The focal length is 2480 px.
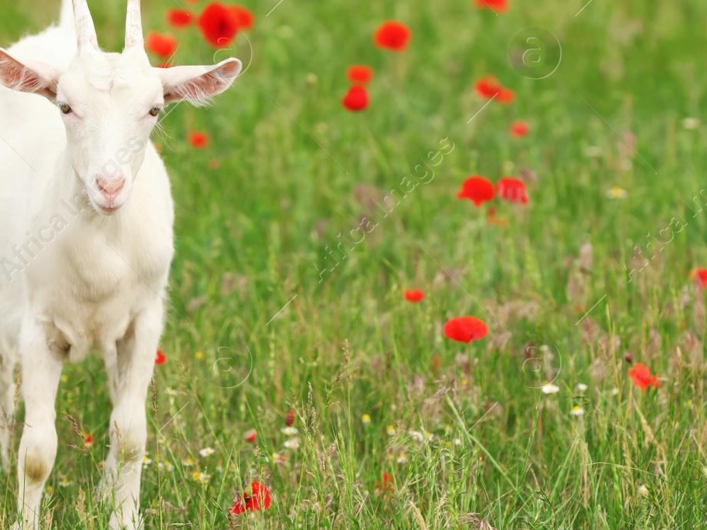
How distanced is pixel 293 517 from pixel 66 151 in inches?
43.4

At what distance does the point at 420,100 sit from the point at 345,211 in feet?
8.02

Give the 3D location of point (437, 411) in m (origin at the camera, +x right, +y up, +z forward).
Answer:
(0.25, -0.43, 7.28)

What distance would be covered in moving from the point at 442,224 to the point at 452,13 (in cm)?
481

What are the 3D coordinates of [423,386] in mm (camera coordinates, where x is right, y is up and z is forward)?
(207, -361, 7379)

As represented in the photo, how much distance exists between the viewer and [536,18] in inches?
580

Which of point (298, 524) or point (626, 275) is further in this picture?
point (626, 275)

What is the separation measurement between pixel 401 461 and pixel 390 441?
0.12 meters

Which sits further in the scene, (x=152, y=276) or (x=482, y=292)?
(x=482, y=292)

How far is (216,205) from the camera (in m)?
10.2

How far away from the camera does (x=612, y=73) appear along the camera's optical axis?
44.9 feet

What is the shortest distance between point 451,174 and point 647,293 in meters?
2.76

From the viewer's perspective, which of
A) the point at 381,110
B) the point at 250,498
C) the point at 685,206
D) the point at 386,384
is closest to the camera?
the point at 250,498

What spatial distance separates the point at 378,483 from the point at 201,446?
653mm

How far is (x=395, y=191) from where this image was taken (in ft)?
35.6

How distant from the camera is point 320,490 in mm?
6325

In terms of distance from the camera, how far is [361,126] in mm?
11621

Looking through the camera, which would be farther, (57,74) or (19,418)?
(19,418)

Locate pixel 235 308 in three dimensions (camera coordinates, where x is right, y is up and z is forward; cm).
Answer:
(-42, -16, 885)

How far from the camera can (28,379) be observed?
21.8ft

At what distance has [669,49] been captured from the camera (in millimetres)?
14019

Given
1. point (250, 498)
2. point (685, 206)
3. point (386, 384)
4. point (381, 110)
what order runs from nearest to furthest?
point (250, 498) → point (386, 384) → point (685, 206) → point (381, 110)

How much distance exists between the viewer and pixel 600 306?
8692mm
